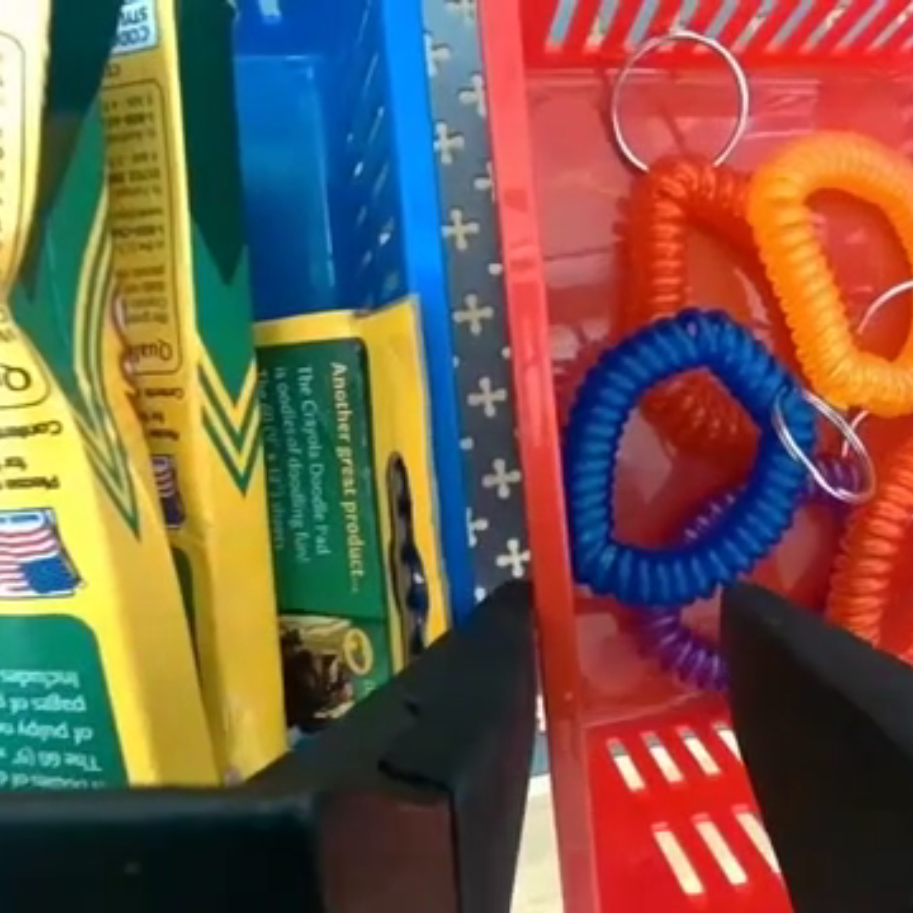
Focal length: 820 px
**How should I move — left/right, up/down — so the gripper aims at the blue basket at (341, 206)?
(A) 5 centimetres to the right; 5 centimetres down
(B) 5 centimetres to the left; 5 centimetres down
(C) 5 centimetres to the right; 5 centimetres up
(D) 5 centimetres to the left; 5 centimetres up**
(D) 5 centimetres to the left; 5 centimetres up

**Camera-to-blue coil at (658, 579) range?
(A) 28 centimetres
(B) 15 centimetres**
(B) 15 centimetres

**Give me the range from the camera to the blue basket at (341, 206).
(A) 14 centimetres
(B) 9 centimetres**
(A) 14 centimetres

